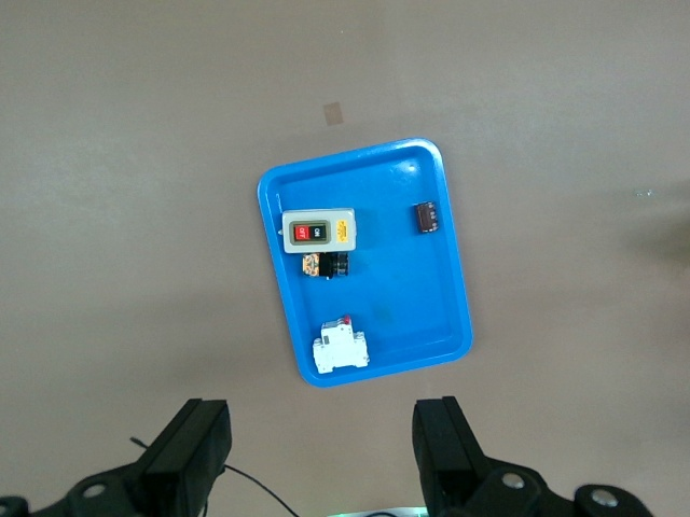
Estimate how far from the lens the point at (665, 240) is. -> Approximately 63.2 cm
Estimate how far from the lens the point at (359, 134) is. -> Approximately 60.5 cm
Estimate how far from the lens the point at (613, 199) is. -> Approximately 62.3 cm
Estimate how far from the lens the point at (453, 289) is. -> Approximately 61.6 cm
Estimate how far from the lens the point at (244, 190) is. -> Approximately 61.4 cm
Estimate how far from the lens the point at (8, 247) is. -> Approximately 62.3 cm
